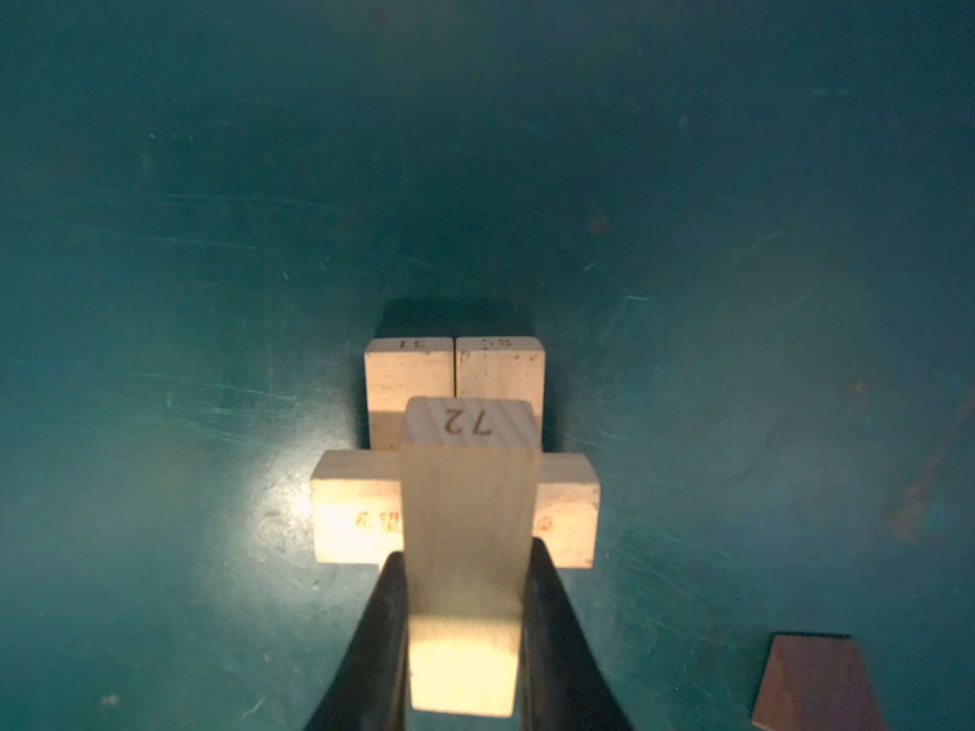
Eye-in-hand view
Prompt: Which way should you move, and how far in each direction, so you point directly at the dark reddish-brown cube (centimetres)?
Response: Right 12.8 cm / down 7.7 cm.

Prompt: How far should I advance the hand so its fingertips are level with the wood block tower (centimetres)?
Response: 1.5 cm.

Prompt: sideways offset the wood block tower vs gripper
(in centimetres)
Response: Left 2.2 cm.

